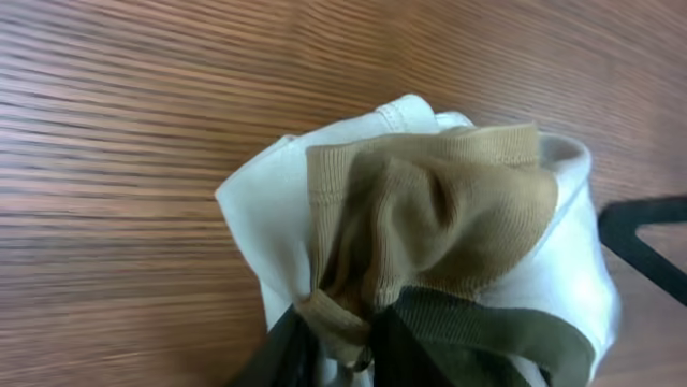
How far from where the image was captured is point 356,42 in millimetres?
119

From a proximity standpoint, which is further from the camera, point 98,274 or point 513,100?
point 513,100

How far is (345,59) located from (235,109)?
41 mm

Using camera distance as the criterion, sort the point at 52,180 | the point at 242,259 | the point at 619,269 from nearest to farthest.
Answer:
the point at 52,180 → the point at 242,259 → the point at 619,269

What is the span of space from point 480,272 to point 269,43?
10.0 centimetres

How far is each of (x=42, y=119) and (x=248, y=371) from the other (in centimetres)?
8.1

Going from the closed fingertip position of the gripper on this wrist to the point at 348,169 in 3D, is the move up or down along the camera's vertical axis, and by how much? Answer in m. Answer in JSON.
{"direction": "up", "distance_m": 0.042}

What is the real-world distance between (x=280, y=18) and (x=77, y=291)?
9.7 cm

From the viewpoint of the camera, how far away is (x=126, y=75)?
0.09 m

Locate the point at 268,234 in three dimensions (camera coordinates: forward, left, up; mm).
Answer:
(110, 24, -13)

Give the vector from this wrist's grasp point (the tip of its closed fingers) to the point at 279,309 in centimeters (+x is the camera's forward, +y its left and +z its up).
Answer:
(1.7, 2.0, -0.3)

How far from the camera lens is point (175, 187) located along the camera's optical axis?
0.10 meters

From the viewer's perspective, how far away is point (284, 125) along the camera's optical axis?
11.2cm

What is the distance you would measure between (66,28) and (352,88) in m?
0.08

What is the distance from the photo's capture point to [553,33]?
16.0 cm

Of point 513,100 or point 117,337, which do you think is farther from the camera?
point 513,100

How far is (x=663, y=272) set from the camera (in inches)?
5.46

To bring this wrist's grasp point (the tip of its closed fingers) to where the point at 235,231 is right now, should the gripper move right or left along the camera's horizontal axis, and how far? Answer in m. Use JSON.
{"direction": "left", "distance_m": 0.032}

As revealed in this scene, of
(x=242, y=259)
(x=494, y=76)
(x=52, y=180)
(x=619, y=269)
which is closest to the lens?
(x=52, y=180)

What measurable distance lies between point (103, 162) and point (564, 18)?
0.20m

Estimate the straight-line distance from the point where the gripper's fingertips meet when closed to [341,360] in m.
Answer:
0.01

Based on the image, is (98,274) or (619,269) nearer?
(98,274)

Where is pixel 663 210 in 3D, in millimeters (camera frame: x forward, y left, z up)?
(130, -120, -6)

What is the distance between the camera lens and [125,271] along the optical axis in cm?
9.7

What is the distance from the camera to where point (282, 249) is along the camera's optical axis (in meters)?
0.11

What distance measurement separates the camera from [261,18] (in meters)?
0.10

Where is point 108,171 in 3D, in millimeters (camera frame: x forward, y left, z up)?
(93, 63, 6)
